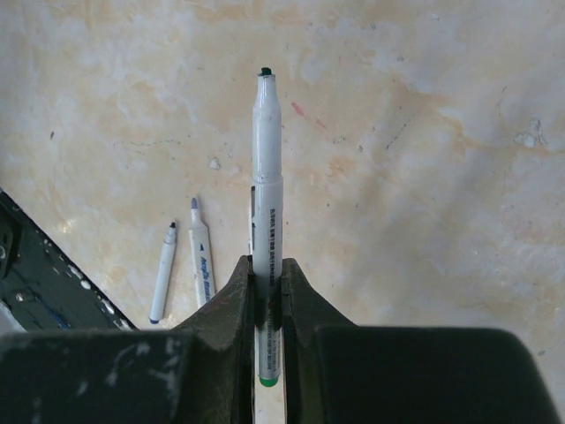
Can you tell if the surface at <474, 75> is closer to the camera than the surface at <235, 193>? Answer yes or no. -> Yes.
How much more distant from the viewpoint is the surface at <233, 113> than the surface at <534, 41>? I need it in m. -> 0.071 m.
Find the distance between the surface at <230, 301> and the camera. I need it in m. -> 0.093 m.
Estimate the distance from the camera to the surface at <98, 147>. I need it in m. -> 0.277 m.
the surface at <549, 340> further than 0.074 m from cam
Answer yes or no. -> Yes.
How much is the distance from the surface at <474, 75> to the surface at <230, 301>? I need it in m. -> 0.149 m.
